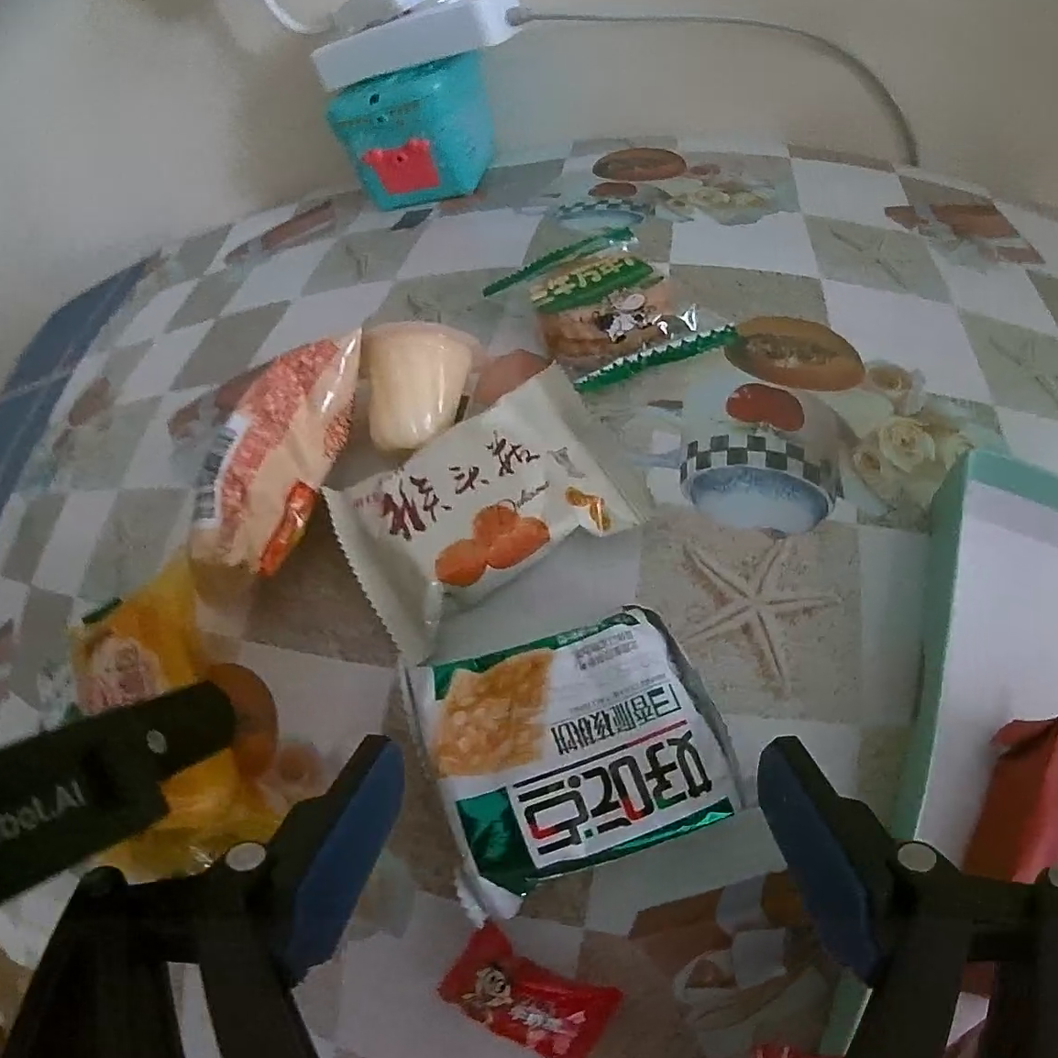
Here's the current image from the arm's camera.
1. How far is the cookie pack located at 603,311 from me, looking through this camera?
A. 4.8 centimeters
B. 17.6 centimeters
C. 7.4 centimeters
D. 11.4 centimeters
B
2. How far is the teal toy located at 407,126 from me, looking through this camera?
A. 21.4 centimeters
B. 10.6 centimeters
A
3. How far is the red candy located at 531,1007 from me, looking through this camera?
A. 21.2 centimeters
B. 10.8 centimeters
B
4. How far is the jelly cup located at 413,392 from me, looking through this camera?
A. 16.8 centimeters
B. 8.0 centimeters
A
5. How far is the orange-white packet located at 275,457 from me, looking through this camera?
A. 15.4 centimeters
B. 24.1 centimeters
A
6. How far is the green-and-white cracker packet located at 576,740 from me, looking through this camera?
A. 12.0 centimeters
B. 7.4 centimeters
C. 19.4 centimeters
A
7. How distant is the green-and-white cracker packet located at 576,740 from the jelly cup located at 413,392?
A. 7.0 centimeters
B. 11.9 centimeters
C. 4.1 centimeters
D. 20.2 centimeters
B
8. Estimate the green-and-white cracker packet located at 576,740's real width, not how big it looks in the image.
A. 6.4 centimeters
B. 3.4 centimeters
A
